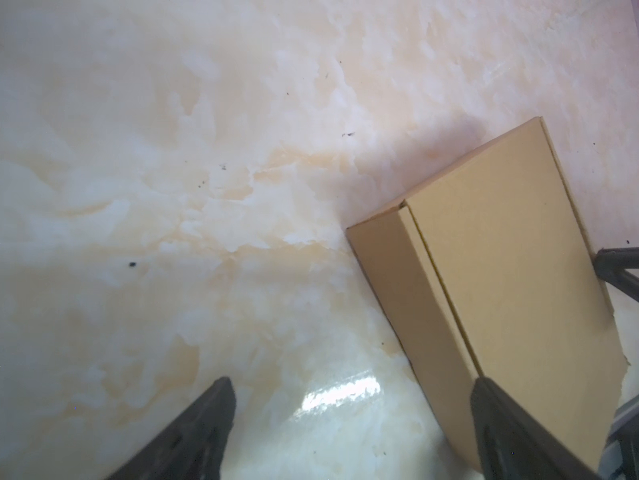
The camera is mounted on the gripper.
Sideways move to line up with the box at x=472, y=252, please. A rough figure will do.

right 2 inches

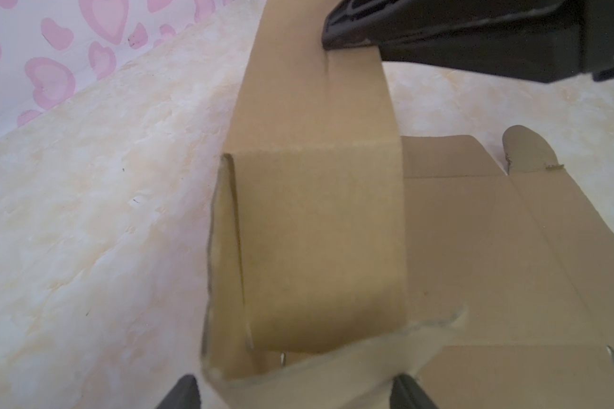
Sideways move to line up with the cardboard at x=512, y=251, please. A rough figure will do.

right 6 inches

